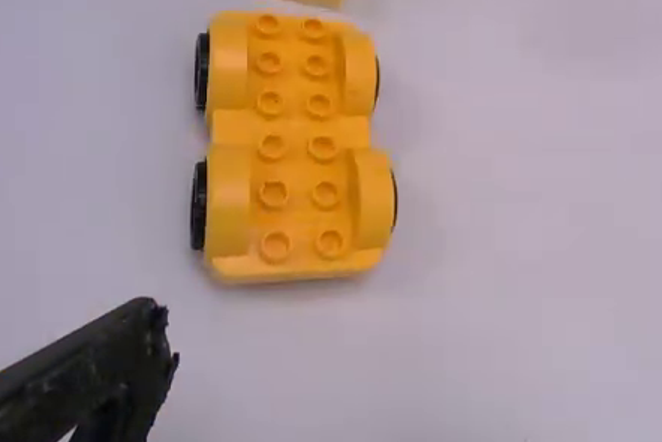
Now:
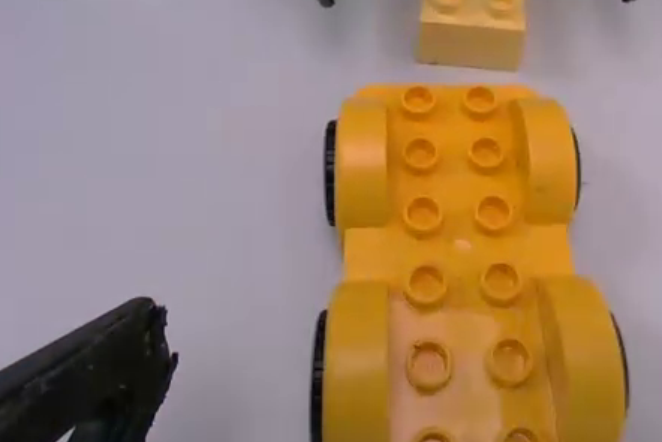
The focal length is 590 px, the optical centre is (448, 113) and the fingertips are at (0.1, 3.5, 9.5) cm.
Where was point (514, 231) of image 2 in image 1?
[333, 118]
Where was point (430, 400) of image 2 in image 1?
[274, 215]
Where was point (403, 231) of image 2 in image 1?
[256, 113]
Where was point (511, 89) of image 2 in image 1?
[335, 23]
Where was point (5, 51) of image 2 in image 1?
out of view
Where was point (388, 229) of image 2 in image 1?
[246, 111]
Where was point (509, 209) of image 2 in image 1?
[330, 103]
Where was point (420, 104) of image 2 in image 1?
[269, 27]
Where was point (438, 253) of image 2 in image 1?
[280, 128]
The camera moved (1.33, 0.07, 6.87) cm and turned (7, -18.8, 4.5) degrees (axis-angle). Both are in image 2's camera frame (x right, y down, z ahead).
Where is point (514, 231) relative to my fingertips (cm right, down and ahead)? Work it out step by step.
In image 1: (333, 118)
Lens distortion: small
With the camera's turn undone = (333, 118) rotated by (-7, 18.8, -4.5) degrees = (532, 192)
Shift in y = 192 - 231 = -39 px
Pixels from centre = 192 - 113 = 79 px
Depth = (focal length * move down - pixels from centre * move ahead) / shift = (590 * 0.07 - 79 * 6.87) / (-39) = (41.3 - 542.73) / (-39) = -501.43 / (-39) = 12.9 cm
Right of the camera = (x - centre x) * depth / focal length = (514 - 448) * 12.9 / 590 = 1.4 cm
Down from the camera = (y - centre y) * depth / focal length = (231 - 113) * 12.9 / 590 = 2.6 cm
Offset = (right, down, depth) - fingertips = (1.4, 2.6, 12.9) - (0.1, 3.5, 9.5) = (1.3, -0.9, 3.4) cm
Between the fingers? no
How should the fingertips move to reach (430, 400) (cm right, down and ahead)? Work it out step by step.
In image 1: (274, 215)
Lens distortion: small
With the camera's turn undone = (274, 215) rotated by (-7, 18.8, -4.5) degrees = (482, 292)
Shift in y = 292 - 400 = -108 px
Pixels from centre = 292 - 113 = 179 px
Depth = (focal length * move down - pixels from centre * move ahead) / shift = (590 * 0.07 - 179 * 6.87) / (-108) = (41.3 - 1229.73) / (-108) = -1188.43 / (-108) = 11.0 cm
Right of the camera = (x - centre x) * depth / focal length = (430 - 448) * 11.0 / 590 = -0.3 cm
Down from the camera = (y - centre y) * depth / focal length = (400 - 113) * 11.0 / 590 = 5.4 cm
Offset = (right, down, depth) - fingertips = (-0.3, 5.4, 11.0) - (0.1, 3.5, 9.5) = (-0.4, 1.9, 1.5) cm
Between the fingers? no
